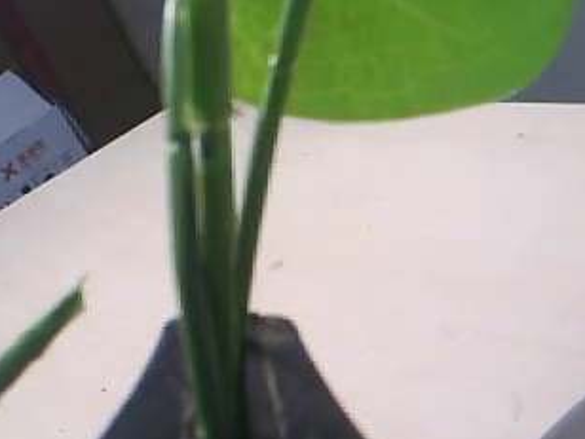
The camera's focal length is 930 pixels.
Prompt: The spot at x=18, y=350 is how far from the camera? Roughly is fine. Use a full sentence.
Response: The z-distance from the camera to the spot at x=18, y=350 is 50 centimeters.

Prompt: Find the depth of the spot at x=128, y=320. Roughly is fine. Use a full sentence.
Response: Seen from the camera, the spot at x=128, y=320 lies at a depth of 49 centimeters.

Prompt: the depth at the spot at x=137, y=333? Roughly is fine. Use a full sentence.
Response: The spot at x=137, y=333 lies at roughly 47 centimeters from the camera.

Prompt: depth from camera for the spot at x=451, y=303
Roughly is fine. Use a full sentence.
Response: The depth of the spot at x=451, y=303 is 40 centimeters.

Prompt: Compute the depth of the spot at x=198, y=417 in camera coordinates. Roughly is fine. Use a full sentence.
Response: The distance between the lens and the spot at x=198, y=417 is 9 centimeters.

